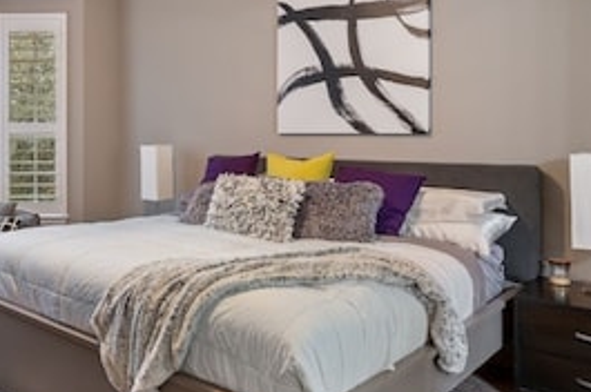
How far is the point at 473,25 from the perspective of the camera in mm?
3662

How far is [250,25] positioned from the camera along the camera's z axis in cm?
439

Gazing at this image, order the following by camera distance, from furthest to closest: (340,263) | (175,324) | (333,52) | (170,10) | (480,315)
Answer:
(170,10), (333,52), (480,315), (340,263), (175,324)

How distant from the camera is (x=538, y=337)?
10.3ft

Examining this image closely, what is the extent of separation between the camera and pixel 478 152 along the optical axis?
3.73 meters

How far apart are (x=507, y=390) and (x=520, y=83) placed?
1.62 metres

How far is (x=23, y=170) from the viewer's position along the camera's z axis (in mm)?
4853

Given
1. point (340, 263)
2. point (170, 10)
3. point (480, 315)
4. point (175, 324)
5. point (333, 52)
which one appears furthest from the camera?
point (170, 10)

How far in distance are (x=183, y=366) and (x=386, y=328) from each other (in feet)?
2.35

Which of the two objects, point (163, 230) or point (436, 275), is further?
point (163, 230)

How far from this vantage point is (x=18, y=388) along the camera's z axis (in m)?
2.48

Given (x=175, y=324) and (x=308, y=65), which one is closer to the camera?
(x=175, y=324)

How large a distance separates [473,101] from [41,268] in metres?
2.63

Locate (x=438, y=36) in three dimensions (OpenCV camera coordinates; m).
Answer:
(0.80, -0.97, 3.75)

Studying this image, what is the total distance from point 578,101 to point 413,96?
0.82 metres

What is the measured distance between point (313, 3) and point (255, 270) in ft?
8.26

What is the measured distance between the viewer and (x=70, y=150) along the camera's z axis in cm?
496

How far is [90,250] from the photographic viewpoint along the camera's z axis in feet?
8.20

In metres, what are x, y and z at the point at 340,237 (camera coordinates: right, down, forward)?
(0.19, 0.20, 3.17)

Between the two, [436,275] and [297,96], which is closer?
[436,275]

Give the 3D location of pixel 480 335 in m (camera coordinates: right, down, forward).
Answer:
(0.79, 0.63, 3.06)

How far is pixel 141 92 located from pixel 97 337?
131 inches

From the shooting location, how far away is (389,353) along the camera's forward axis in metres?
2.21
